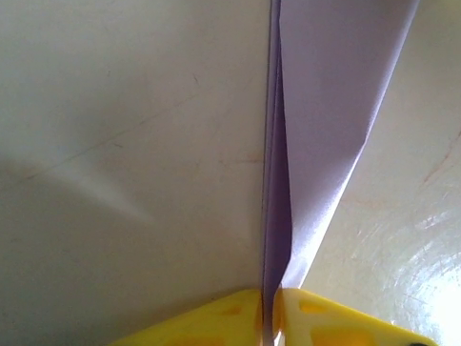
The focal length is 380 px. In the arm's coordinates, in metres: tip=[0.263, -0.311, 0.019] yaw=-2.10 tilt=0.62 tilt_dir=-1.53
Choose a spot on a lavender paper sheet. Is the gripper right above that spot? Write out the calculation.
Lavender paper sheet: at (325, 103)
Spot straight below the gripper: (264, 303)
Offset right in the picture ≈ 0.018 m
Offset up in the picture ≈ 0.050 m
Picture right, in the arm's axes = (cos(yaw), sin(yaw)) = (cos(-2.10), sin(-2.10)) = (-0.505, -0.863)
Picture up, in the arm's axes = (-sin(yaw), cos(yaw)) = (0.863, -0.505)
Move = offset right · picture right + offset up · picture up = 0.018 · (-0.505, -0.863) + 0.050 · (0.863, -0.505) = (0.034, -0.041) m
Goal = tip + move = (0.263, -0.311) + (0.034, -0.041) = (0.297, -0.352) m
Length of the move = √(0.034² + (-0.041)²) = 0.053 m
Lined up (within 0.02 m)? 0.053 ≥ 0.02, so no
